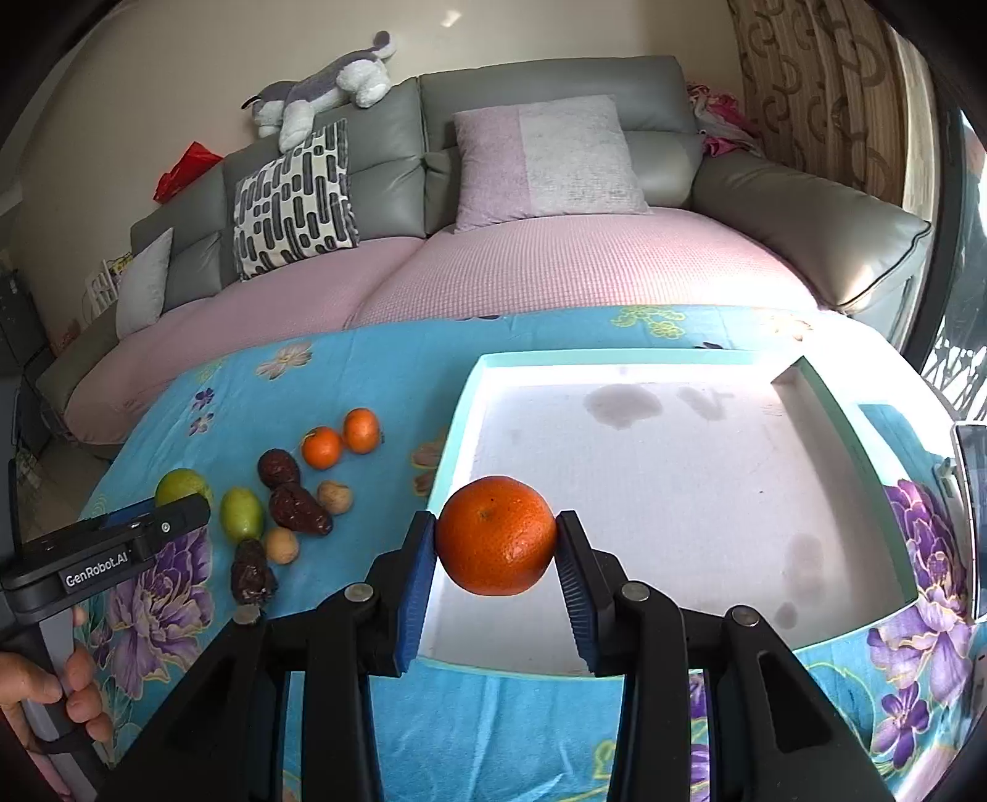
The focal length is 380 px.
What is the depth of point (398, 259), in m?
0.791
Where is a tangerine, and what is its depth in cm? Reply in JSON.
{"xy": [495, 530], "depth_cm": 10.4}
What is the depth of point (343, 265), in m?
0.717
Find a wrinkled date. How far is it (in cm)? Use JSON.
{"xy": [296, 511], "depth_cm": 23.1}
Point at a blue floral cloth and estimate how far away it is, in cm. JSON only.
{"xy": [457, 733], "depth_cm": 13.8}
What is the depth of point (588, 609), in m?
0.075
